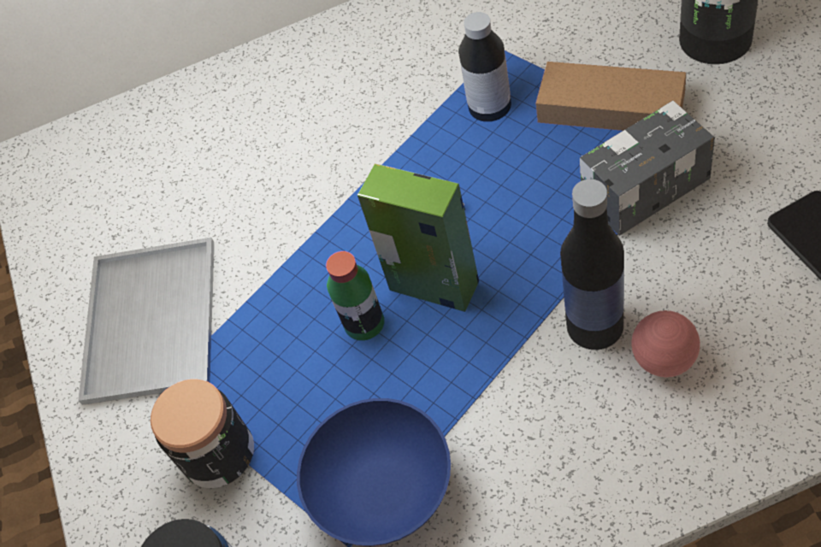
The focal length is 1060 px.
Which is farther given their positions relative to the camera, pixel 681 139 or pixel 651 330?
pixel 681 139

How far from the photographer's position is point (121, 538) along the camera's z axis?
42.30 inches

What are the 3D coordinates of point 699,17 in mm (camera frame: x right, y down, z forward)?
(339, -300, 1237)

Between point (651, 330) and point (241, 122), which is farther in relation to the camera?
point (241, 122)

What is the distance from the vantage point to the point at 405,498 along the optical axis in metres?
1.040

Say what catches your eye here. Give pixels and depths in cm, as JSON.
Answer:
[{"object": "jar", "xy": [202, 433], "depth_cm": 100.7}, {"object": "box", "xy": [650, 165], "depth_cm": 112.7}]

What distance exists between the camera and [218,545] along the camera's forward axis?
90.3cm

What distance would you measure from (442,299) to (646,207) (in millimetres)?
245

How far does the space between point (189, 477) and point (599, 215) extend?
1.594 ft

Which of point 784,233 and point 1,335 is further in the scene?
point 1,335

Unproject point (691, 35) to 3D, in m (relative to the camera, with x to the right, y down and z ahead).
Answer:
(0.338, -0.286, 1.271)

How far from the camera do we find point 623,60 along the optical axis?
131.7 centimetres

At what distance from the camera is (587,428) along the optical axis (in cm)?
105.6

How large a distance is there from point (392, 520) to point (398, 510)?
0.012 metres

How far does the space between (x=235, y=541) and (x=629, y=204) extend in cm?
53.8

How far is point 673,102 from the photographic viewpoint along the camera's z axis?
1168 millimetres

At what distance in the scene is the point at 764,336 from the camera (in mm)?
1079

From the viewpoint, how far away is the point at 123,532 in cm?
107.7
